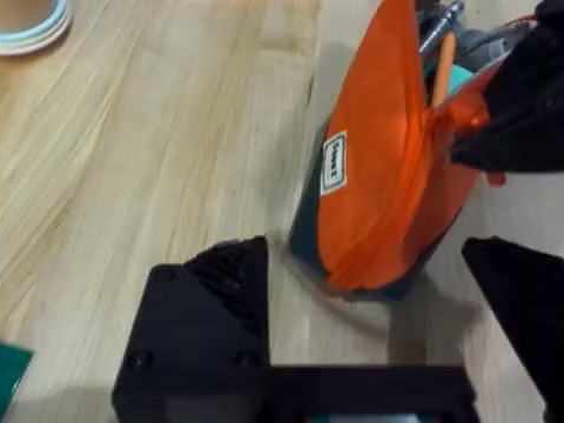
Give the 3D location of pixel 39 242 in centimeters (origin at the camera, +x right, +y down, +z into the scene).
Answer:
(-14.2, 1.8, 24.6)

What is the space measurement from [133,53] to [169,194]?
4.87 inches

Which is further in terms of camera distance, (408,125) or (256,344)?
(408,125)

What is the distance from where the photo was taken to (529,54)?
0.602ft

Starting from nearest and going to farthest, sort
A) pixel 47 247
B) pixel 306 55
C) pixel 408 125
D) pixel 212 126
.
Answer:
pixel 408 125
pixel 47 247
pixel 212 126
pixel 306 55

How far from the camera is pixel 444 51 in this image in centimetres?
30.9

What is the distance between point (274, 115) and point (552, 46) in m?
0.18

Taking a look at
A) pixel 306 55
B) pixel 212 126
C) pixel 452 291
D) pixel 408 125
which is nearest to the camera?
pixel 408 125

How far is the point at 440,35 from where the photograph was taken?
1.015ft

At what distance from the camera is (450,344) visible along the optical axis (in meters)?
0.26

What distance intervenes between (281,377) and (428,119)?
155mm

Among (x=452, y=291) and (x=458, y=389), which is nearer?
(x=458, y=389)

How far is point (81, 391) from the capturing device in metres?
0.22

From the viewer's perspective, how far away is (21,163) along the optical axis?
0.872ft

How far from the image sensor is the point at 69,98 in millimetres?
293

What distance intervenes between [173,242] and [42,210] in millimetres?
80

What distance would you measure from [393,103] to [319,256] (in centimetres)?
9.3

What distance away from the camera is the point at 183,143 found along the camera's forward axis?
0.29 meters

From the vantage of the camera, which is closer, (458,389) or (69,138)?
(458,389)

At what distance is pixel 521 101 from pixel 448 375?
0.436ft

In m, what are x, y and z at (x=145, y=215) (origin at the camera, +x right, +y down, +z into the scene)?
(-0.085, 0.003, 0.265)

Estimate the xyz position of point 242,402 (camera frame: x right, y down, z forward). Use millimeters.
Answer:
(-9, 42, 93)

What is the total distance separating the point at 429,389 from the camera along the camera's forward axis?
0.09 meters
